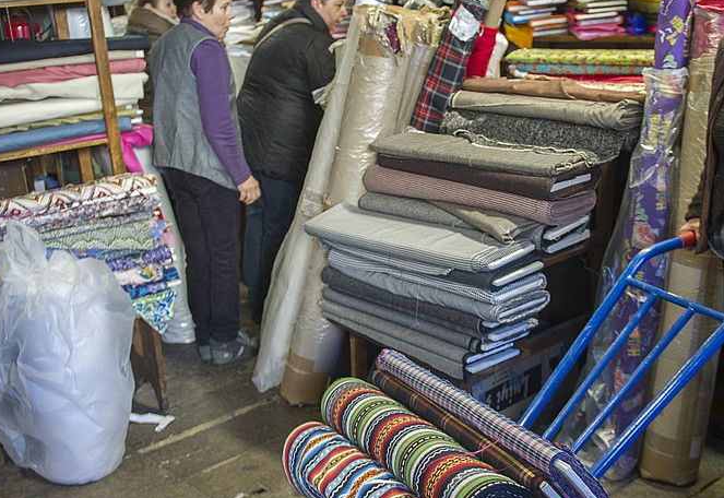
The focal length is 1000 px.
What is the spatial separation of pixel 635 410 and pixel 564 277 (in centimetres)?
52

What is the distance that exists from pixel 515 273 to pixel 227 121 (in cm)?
144

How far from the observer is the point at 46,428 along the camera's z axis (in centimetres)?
317

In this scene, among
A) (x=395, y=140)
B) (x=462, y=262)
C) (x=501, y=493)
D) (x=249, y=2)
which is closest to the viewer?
(x=501, y=493)

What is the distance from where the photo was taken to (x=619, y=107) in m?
3.02

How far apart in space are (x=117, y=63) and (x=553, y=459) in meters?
2.61

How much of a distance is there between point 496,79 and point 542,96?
0.27 metres

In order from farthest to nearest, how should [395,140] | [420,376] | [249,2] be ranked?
[249,2]
[395,140]
[420,376]

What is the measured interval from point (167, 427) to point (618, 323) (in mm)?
1649

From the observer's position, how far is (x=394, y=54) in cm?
351

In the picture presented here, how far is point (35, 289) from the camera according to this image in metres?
3.15

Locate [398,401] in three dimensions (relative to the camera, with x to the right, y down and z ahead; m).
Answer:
(0.09, 0.37, 2.46)

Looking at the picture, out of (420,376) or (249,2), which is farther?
(249,2)

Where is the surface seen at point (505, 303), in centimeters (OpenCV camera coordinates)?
(42, 16, 294)

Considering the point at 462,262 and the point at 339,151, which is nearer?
the point at 462,262

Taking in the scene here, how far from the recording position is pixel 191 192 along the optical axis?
4.04 m

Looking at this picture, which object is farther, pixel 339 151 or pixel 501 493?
pixel 339 151

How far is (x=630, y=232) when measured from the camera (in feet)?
9.92

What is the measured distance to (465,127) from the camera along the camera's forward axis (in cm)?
343

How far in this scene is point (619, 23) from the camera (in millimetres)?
5019

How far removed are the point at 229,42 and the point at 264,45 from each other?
2544mm

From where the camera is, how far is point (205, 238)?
4.11 metres

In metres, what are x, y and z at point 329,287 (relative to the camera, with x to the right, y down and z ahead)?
(-0.11, 0.13, 3.49)
